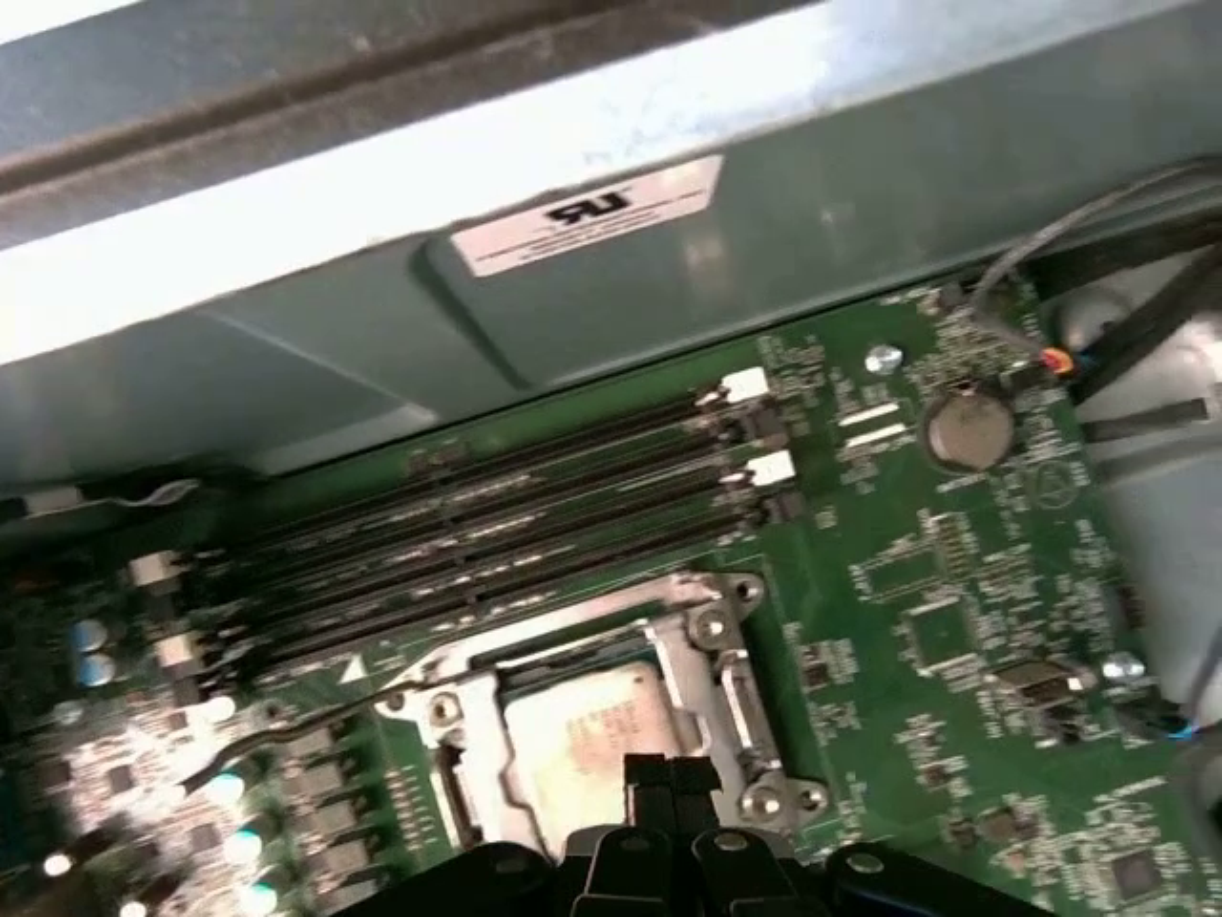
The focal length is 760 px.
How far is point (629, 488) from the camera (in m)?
0.193
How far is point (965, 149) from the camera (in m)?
0.107
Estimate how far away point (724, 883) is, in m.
0.098
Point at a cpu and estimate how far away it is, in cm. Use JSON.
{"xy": [596, 742], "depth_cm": 18.6}
